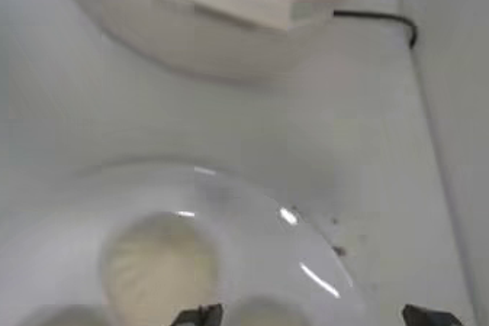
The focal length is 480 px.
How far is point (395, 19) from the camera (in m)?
0.569
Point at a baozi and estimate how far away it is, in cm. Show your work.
Pixel: (158, 265)
Edge pixels: (106, 297), (214, 243)
Apparent size = √((214 − 106)² + (297 − 243)²) = 121 px
Real size ≈ 8.7 cm
Distance from the camera = focal length × real size / apparent size = 480 × 8.7 / 121 = 34.5 cm
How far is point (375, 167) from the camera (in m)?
0.475
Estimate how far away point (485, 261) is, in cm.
48.1
